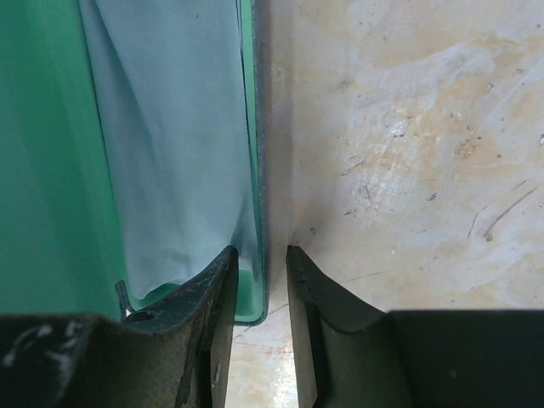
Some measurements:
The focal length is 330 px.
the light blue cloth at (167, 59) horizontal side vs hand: Left
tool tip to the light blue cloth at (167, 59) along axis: 39 millimeters
